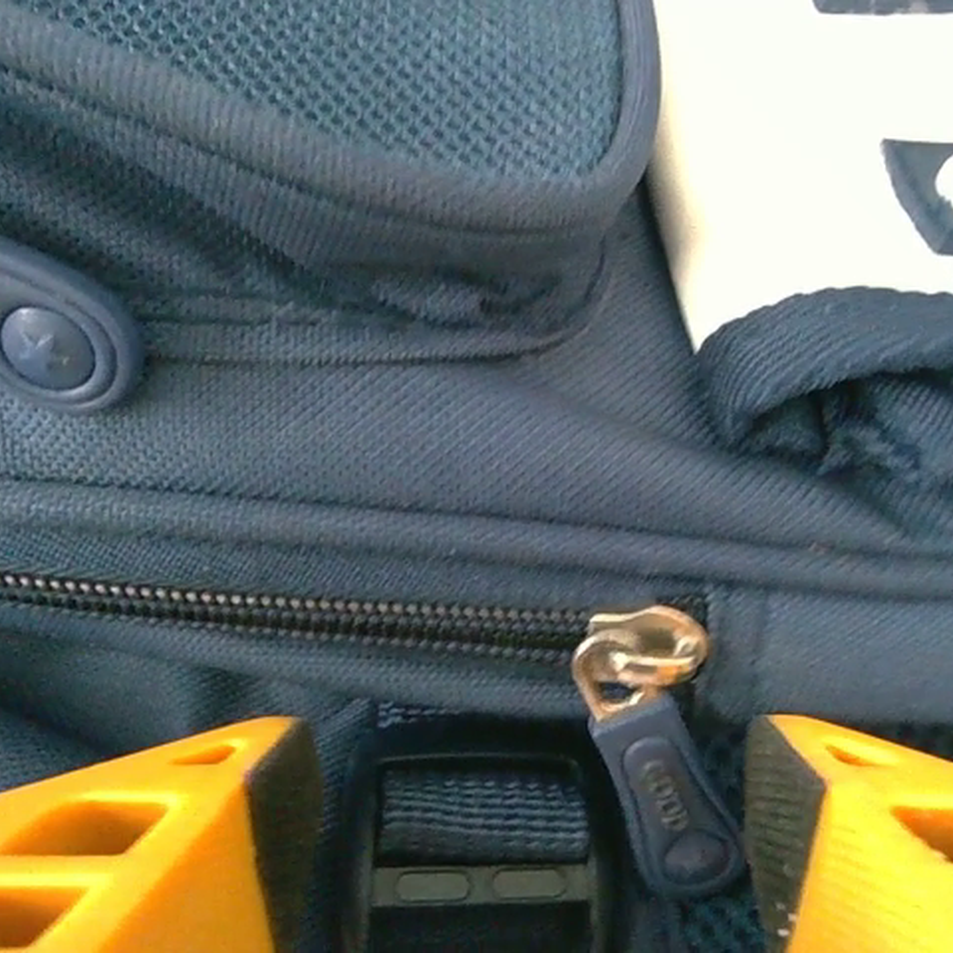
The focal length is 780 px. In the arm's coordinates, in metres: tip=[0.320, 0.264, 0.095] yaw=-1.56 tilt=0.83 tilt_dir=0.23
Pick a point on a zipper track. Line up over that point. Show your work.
Zipper track: pixel (541, 636)
Going straight down, the gripper lands at: (585, 766)
Offset right in the picture ~ -0.004 m
Offset up in the picture ~ 0.019 m
Picture right, in the arm's axes = (cos(yaw), sin(yaw)) = (cos(-1.56), sin(-1.56)) = (0.011, -1.000)
Picture up, in the arm's axes = (-sin(yaw), cos(yaw)) = (1.000, 0.011)
Move = offset right * picture right + offset up * picture up = -0.004 * (0.011, -1.000) + 0.019 * (1.000, 0.011) = (0.019, 0.004) m
Goal = tip + move = (0.320, 0.264) + (0.019, 0.004) = (0.339, 0.268) m
Length of the move = sqrt(0.019**2 + 0.004**2) = 0.019 m
Lined up before moving (within 0.02 m)? 0.019 < 0.02, so yes
